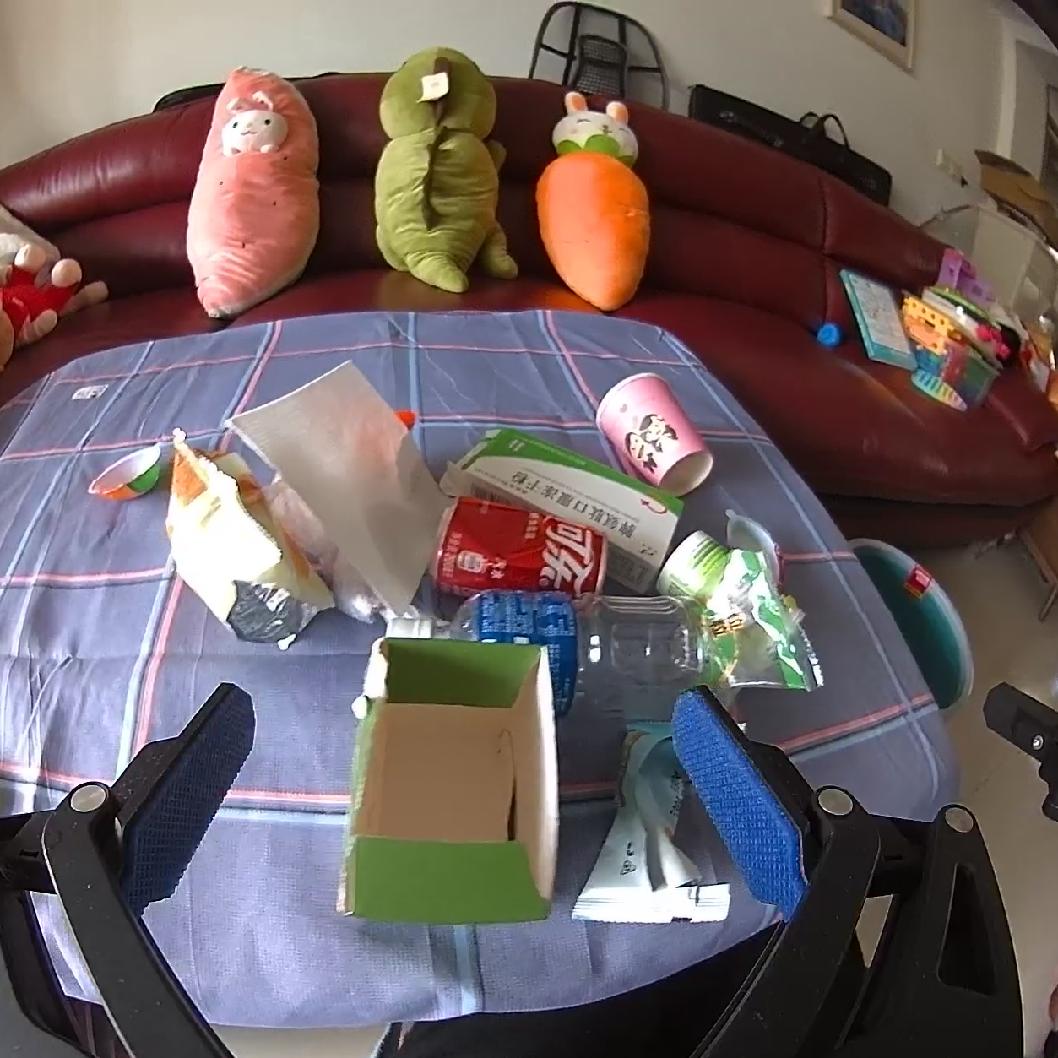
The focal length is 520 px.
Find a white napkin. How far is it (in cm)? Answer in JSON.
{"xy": [340, 474], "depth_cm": 29.0}
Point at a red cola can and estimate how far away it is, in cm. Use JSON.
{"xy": [518, 558], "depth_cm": 27.5}
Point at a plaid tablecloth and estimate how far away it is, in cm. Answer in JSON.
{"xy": [53, 609], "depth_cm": 27.8}
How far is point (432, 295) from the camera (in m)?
0.779
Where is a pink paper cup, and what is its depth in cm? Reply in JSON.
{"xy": [653, 436], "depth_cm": 36.7}
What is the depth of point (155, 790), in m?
0.068
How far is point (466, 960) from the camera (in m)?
0.173
